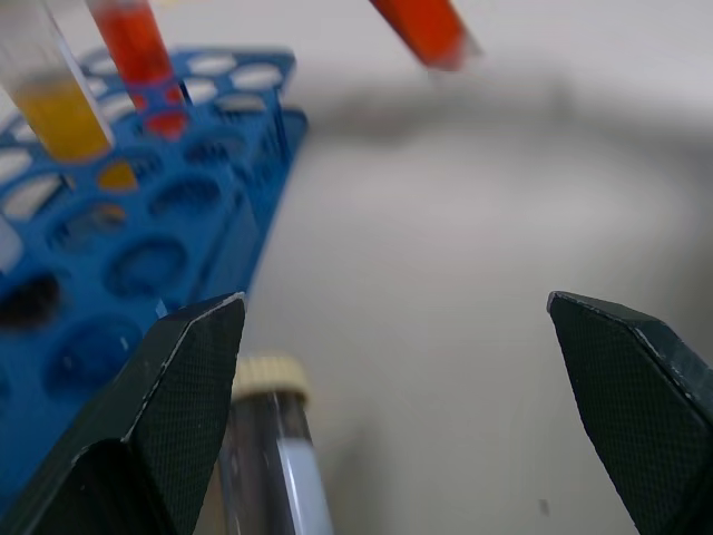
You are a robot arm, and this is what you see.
Measure the surface at [155, 229] to the surface at [254, 163], straight line. No need to be exact.
Approximately 6 cm.
Measure the surface at [75, 229] to the surface at [252, 519], straight line. No need to be exact.
Approximately 13 cm.
Measure the surface at [126, 338] to the surface at [276, 112], straight line. No need to be exact.
Approximately 14 cm.
Tell which is farther away: the surface at [155, 229] or the surface at [254, 163].
The surface at [254, 163].
Would you say the surface at [543, 163] or the surface at [75, 229] is farther from the camera?
The surface at [543, 163].
Am I right that the surface at [126, 338] is closer to the camera than the surface at [252, 519], or not?
No.
